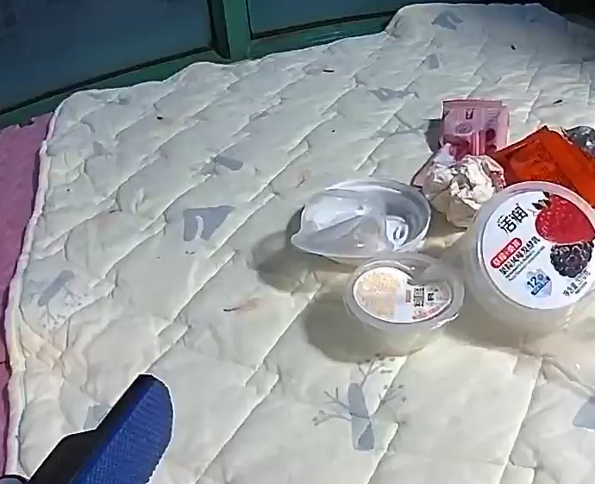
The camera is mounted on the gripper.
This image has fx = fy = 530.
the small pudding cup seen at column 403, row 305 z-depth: 12 inches
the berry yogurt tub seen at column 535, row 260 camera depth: 11 inches
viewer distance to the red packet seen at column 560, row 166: 14 inches
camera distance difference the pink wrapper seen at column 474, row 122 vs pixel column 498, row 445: 8 inches
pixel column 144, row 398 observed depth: 4 inches
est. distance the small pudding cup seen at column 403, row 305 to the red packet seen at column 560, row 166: 7 inches
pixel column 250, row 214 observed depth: 17 inches
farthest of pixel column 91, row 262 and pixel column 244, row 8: pixel column 244, row 8
